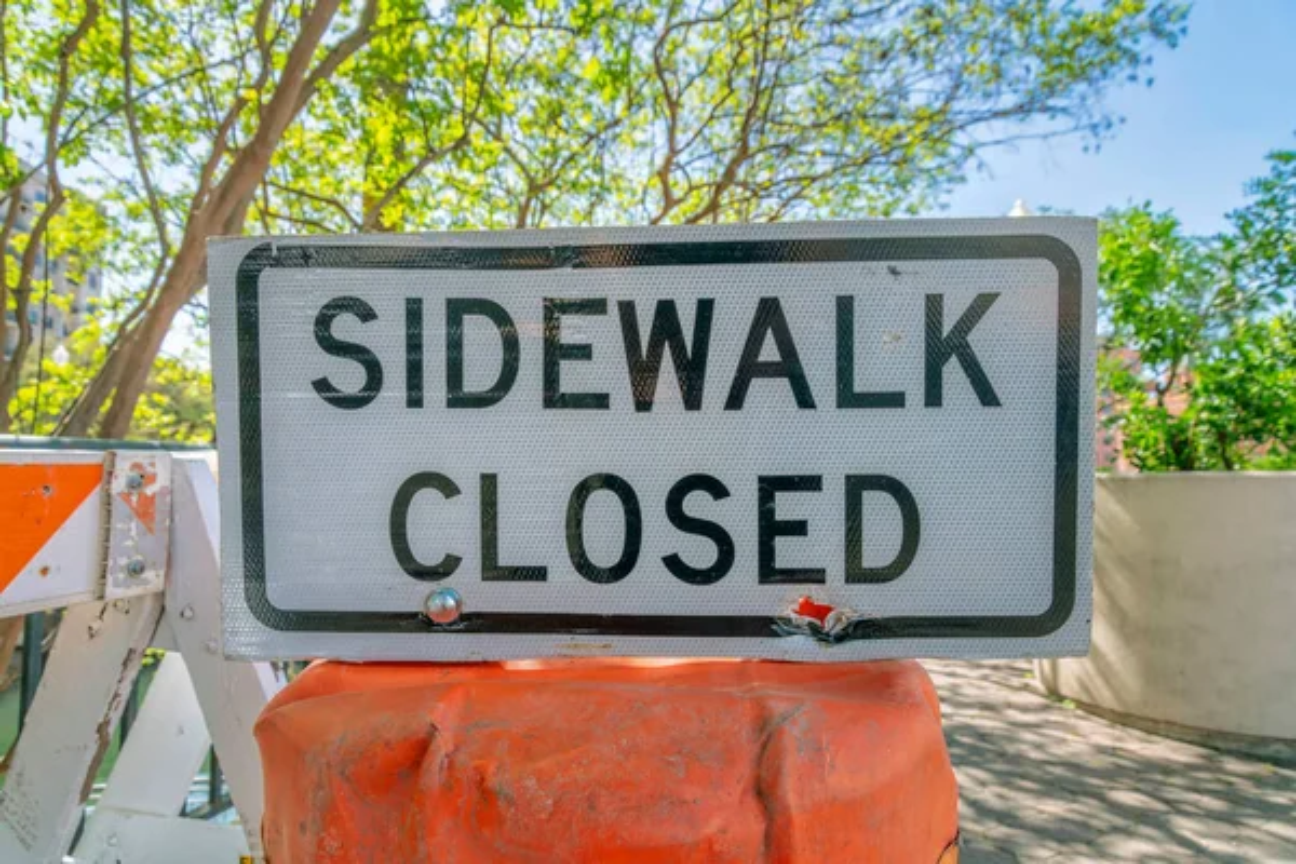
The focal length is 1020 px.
What is the depth value of the black sign border? (Unit: mm) No need to be exact.
714 millimeters
Is pixel (692, 428) further away from the camera than pixel (173, 571)?
no
Give the depth of pixel (549, 249) relative to the camera. (Unit: mm) No need to be exact.
716 millimeters
Estimate depth: pixel (908, 573). (Unit: mm) No need to be exact.
713 millimeters
Distance of the black sign border seen at (664, 260) relative to pixel (173, 571)? (Unit: mm) No need to be exact.
599 millimeters
How far off is pixel (908, 573) from pixel (692, 428)? (Unit: mm) No need to be exact.
181 millimeters
